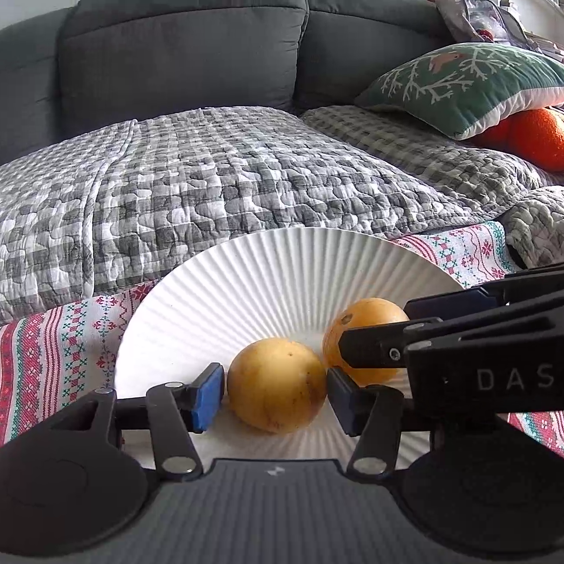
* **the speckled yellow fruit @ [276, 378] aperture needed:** 0.047m
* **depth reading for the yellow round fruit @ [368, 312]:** 0.161m
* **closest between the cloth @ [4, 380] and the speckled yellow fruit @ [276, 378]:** The speckled yellow fruit
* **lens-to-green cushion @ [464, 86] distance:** 0.332m
